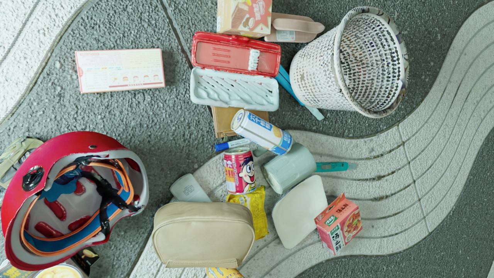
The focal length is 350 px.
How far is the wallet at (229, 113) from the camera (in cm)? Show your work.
Edge pixels: (213, 122), (268, 115)
Actual span ≈ 12.4 cm
Span in pixels = √((268 − 213)² + (122 − 115)²) = 55 px
Distance = focal length × actual span ÷ span in pixels = 350 × 12.4 ÷ 55 = 78.9 cm
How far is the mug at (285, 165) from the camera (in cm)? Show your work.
Edge pixels: (268, 183), (310, 152)
Actual span ≈ 12.4 cm
Span in pixels = √((310 − 268)² + (183 − 152)²) = 52 px
Distance = focal length × actual span ÷ span in pixels = 350 × 12.4 ÷ 52 = 83.5 cm
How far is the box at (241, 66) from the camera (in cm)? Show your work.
Edge pixels: (191, 72), (277, 72)
Actual span ≈ 18.6 cm
Span in pixels = 277 − 191 = 86 px
Distance = focal length × actual span ÷ span in pixels = 350 × 18.6 ÷ 86 = 75.7 cm
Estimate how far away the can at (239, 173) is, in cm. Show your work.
Edge pixels: (236, 147), (242, 193)
Actual span ≈ 10.3 cm
Span in pixels = √((242 − 236)² + (193 − 147)²) = 46 px
Distance = focal length × actual span ÷ span in pixels = 350 × 10.3 ÷ 46 = 78.4 cm
